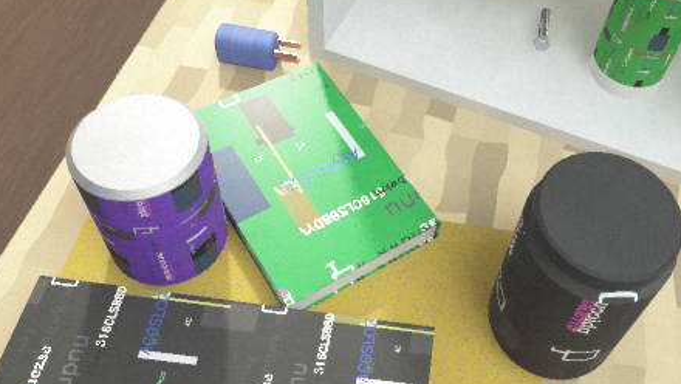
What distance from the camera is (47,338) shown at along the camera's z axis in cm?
46.3

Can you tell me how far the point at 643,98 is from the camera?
58.0 centimetres

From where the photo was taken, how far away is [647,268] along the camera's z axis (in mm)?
354

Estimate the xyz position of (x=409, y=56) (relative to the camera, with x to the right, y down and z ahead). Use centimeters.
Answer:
(5.7, -11.1, 60.2)

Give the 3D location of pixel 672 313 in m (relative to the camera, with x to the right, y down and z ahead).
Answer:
(0.230, 0.086, 0.491)

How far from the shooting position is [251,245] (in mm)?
498

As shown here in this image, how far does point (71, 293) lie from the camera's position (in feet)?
1.57

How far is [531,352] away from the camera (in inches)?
17.41

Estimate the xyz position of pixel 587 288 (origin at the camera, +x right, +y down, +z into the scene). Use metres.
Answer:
(0.126, 0.050, 0.367)

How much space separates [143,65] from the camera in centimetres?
61.1

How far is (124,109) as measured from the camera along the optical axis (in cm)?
44.5

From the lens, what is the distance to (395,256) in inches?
20.24
